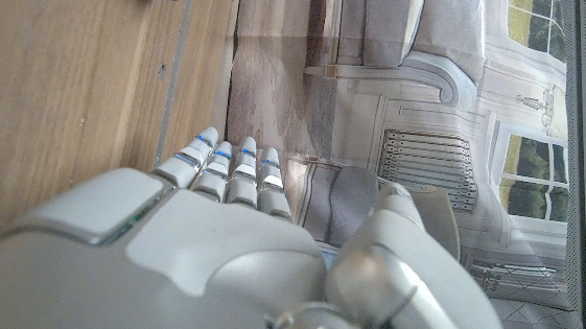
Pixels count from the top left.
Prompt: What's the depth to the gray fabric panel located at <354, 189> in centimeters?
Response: 52.5 cm

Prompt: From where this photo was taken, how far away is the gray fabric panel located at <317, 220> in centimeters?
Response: 48.7 cm

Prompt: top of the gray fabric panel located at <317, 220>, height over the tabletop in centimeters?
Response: 28.2 cm

